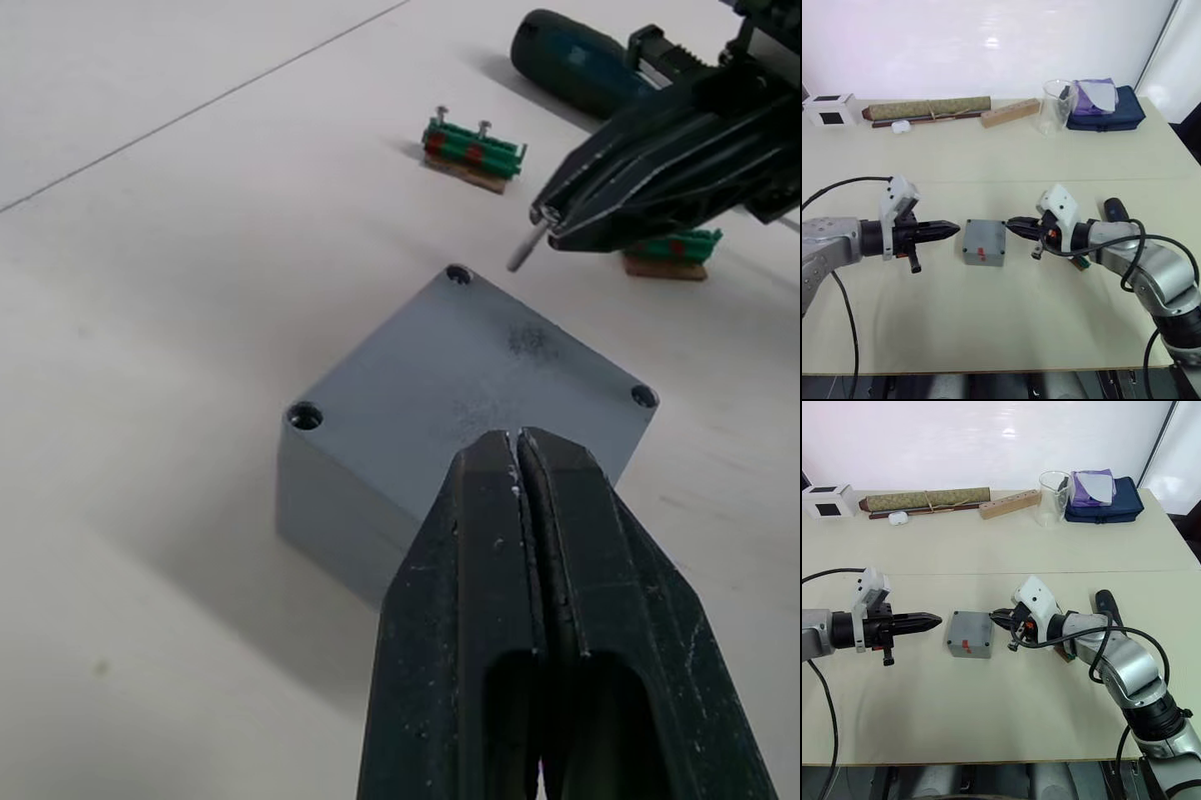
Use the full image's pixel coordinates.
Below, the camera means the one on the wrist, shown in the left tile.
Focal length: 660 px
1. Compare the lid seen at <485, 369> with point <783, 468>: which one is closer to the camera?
lid seen at <485, 369>
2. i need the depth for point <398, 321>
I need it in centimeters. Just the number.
18.0
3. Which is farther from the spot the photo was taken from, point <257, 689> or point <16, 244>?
point <16, 244>
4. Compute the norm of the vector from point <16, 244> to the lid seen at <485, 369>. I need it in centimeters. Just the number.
17.6
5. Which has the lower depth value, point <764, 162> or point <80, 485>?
point <764, 162>
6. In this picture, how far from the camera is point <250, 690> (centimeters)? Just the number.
16.7
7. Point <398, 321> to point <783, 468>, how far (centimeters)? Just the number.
17.5
